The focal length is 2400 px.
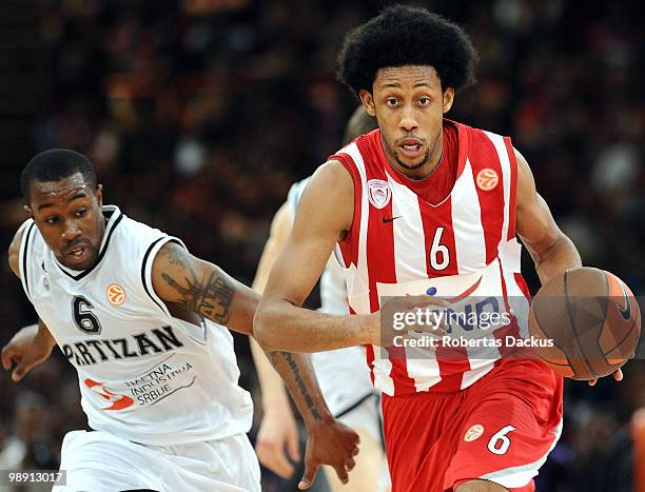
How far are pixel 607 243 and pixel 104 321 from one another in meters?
10.5

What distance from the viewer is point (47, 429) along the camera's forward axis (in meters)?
17.0

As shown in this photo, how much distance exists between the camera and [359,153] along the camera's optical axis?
366 inches

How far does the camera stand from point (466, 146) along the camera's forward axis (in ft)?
30.6

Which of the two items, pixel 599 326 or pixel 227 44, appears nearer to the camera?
pixel 599 326

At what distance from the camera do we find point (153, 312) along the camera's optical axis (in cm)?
980

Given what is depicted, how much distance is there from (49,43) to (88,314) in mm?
18980

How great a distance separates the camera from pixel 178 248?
9.87m

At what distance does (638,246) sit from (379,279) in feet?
35.6

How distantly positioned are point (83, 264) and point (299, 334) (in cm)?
171

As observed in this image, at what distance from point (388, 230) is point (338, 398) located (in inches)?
149

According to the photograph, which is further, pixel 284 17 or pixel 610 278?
pixel 284 17

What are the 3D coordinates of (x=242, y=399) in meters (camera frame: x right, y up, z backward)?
(-0.35, -0.67, -10.48)

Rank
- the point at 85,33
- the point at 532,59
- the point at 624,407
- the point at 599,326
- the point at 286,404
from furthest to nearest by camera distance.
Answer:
the point at 85,33
the point at 532,59
the point at 624,407
the point at 286,404
the point at 599,326

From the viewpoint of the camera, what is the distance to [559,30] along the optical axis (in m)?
23.9

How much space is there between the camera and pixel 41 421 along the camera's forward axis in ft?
55.0

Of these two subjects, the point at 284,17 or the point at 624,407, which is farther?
the point at 284,17

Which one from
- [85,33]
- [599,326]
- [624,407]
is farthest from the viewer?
[85,33]

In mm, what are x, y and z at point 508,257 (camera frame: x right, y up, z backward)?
(725, -45, -9359)

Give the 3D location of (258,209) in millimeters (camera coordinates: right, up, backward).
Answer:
(-633, 366, -23828)

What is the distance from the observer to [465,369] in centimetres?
922

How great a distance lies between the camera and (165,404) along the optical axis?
1011 centimetres

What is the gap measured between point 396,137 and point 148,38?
65.3 feet
